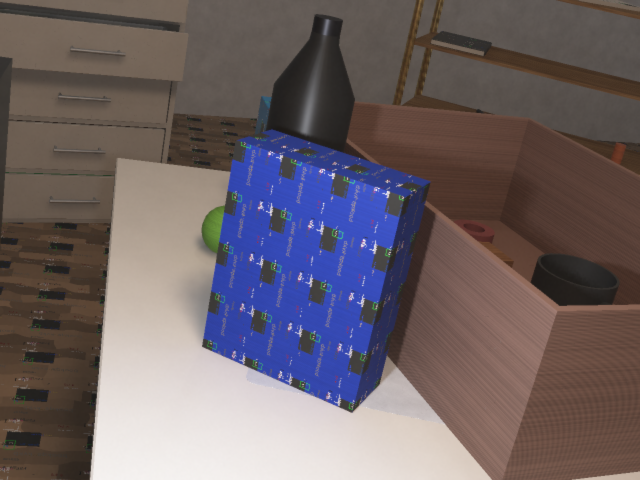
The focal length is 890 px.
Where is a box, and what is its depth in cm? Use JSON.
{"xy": [312, 265], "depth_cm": 79.5}
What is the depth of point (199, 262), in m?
1.056
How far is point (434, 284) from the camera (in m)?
0.852
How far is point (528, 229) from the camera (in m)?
1.343
